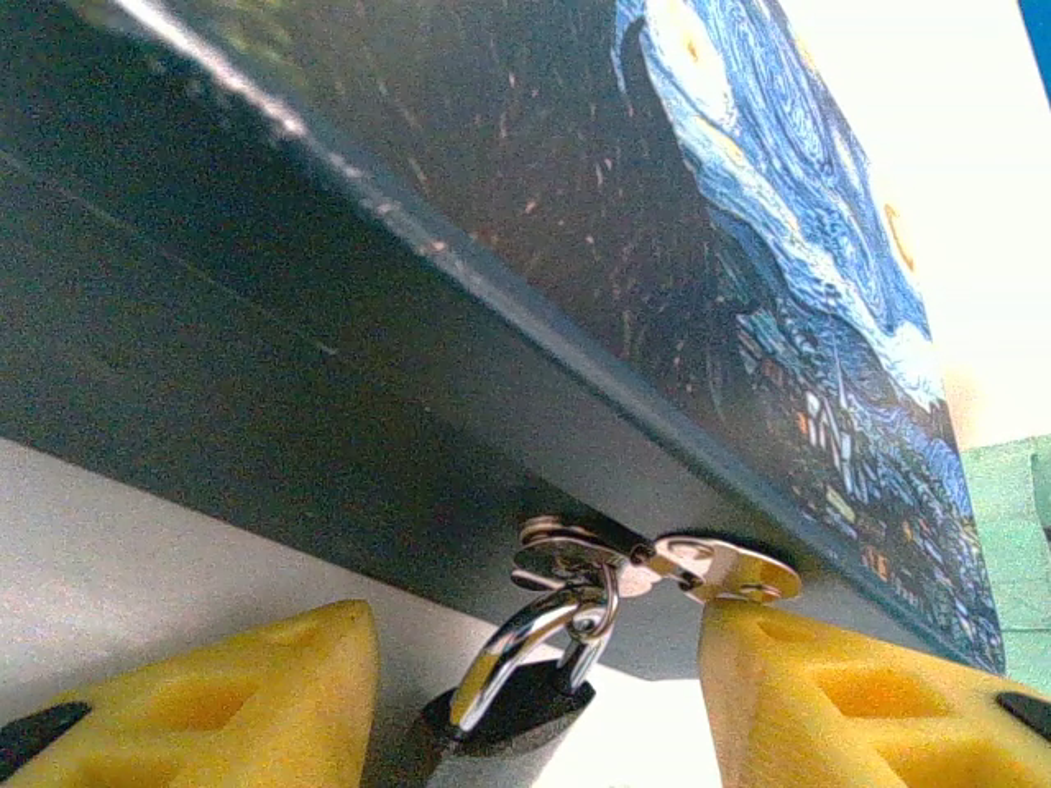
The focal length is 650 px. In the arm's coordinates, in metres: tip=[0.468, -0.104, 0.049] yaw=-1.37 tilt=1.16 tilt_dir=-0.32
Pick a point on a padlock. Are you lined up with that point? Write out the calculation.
Padlock: at (513, 710)
Where the gripper would land, going straight down: (537, 633)
Error right in the image ≈ 0.000 m
Error up in the image ≈ -0.010 m
Image right, in the arm's axes = (cos(yaw), sin(yaw)) = (cos(-1.37), sin(-1.37)) = (0.199, -0.980)
Image up, in the arm's axes = (-sin(yaw), cos(yaw)) = (0.980, 0.199)
Move = error right × image right + error up × image up = 0.000 × (0.199, -0.980) + (-0.010) × (0.980, 0.199) = (-0.010, -0.002) m
Goal = tip + move = (0.468, -0.104) + (-0.010, -0.002) = (0.458, -0.106) m
Length of the move = √((-0.010)² + (-0.002)²) = 0.010 m
Lined up (within 0.02 m)? 0.010 < 0.02, so yes
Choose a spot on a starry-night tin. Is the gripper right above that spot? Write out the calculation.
Starry-night tin: at (690, 279)
Where the gripper would land, going straight down: (537, 633)
Error right in the image ≈ -0.018 m (measured parallel to the ground, though from here the point appears right of the landing spot)
Error up in the image ≈ 0.032 m
Image right, in the arm's axes = (cos(yaw), sin(yaw)) = (cos(-1.37), sin(-1.37)) = (0.199, -0.980)
Image up, in the arm's axes = (-sin(yaw), cos(yaw)) = (0.980, 0.199)
Move = error right × image right + error up × image up = -0.018 × (0.199, -0.980) + 0.032 × (0.980, 0.199) = (0.028, 0.024) m
Goal = tip + move = (0.468, -0.104) + (0.028, 0.024) = (0.496, -0.080) m
Length of the move = √(0.028² + 0.024²) = 0.037 m
Lined up (within 0.02 m)? 0.037 ≥ 0.02, so no
